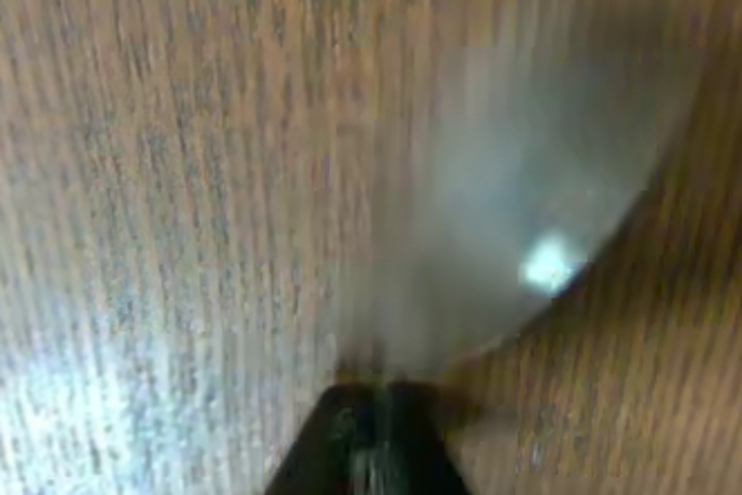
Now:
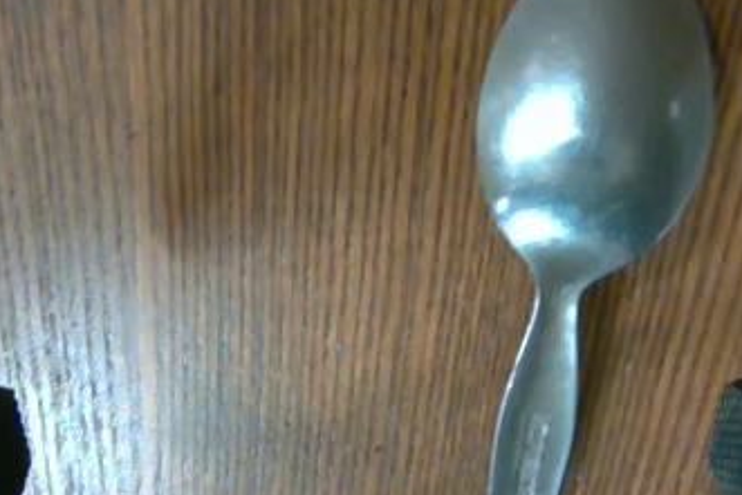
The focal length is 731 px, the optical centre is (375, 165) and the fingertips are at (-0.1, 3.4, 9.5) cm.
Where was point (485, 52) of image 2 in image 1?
out of view
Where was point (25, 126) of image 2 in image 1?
[320, 148]
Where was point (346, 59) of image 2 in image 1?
out of view
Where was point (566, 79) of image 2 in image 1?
out of view
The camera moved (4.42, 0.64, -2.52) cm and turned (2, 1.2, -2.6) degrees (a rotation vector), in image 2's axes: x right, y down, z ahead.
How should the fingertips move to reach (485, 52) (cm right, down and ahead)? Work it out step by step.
Same point in image 1: out of view, so can't triangulate
Estimated depth: about 10.1 cm
Right of the camera = (x - centre x) * depth / focal length = (485 - 375) * 10.1 / 731 = 1.5 cm
Down from the camera = (y - centre y) * depth / focal length = (52 - 165) * 10.1 / 731 = -1.6 cm
From the fingertips = (right, down, depth) - fingertips = (1.5, -1.6, 10.1) - (-0.1, 3.4, 9.5) = (1.6, -5.0, 0.6) cm
Between the fingers? no
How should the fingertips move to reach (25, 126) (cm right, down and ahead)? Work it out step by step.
Same point in image 1: (320, 148)
Lens distortion: small
Corrected for the turn = (320, 148) rotated by (-2, -1.2, 2.6) degrees = (305, 171)
Disparity in x = 305 - 25 = 280 px
Pixels from centre = 305 - 375 = -70 px
Depth = (focal length * move right - pixels from centre * move ahead) / disparity = (731 * 4.42 - (-70) * (-2.52)) / 280 = (3231.02 - 176.4) / 280 = 3054.62 / 280 = 10.9 cm
Right of the camera = (x - centre x) * depth / focal length = (25 - 375) * 10.9 / 731 = -5.2 cm
Down from the camera = (y - centre y) * depth / focal length = (126 - 165) * 10.9 / 731 = -0.6 cm
From the fingertips = (right, down, depth) - fingertips = (-5.2, -0.6, 10.9) - (-0.1, 3.4, 9.5) = (-5.1, -4.0, 1.4) cm
Between the fingers? no
